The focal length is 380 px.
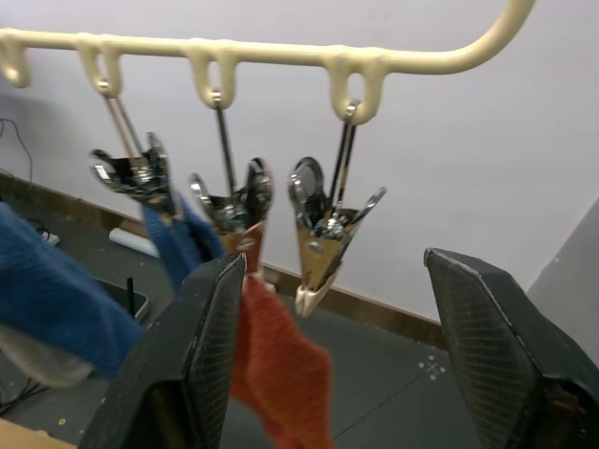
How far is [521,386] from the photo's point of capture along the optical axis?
2.48 inches

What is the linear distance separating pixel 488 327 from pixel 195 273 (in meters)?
0.063

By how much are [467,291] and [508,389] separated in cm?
2.2

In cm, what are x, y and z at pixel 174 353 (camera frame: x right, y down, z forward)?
(-2.1, 2.2, 6.3)

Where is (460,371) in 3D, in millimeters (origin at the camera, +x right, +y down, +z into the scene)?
(37, 34, 85)

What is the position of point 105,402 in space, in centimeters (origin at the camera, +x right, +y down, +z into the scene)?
(-3.1, 2.8, 5.9)

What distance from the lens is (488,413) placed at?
7.2 centimetres

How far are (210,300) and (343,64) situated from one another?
0.451 feet

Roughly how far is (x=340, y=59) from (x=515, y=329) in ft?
0.468

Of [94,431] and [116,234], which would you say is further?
[116,234]

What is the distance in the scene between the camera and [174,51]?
0.649 feet

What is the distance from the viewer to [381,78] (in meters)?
0.175

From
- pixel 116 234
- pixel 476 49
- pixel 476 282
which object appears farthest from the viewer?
pixel 116 234

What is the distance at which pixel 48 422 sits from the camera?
83.0 centimetres

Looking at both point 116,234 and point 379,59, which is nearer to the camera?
point 379,59

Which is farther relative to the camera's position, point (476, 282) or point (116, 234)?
point (116, 234)

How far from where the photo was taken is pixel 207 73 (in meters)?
0.209

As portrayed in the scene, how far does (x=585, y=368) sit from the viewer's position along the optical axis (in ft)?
0.199

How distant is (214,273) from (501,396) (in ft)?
0.205

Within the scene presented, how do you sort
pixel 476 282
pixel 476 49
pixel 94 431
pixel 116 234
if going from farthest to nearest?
pixel 116 234 → pixel 476 49 → pixel 476 282 → pixel 94 431

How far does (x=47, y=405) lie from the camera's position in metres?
0.850

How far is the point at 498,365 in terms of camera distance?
6.9 centimetres
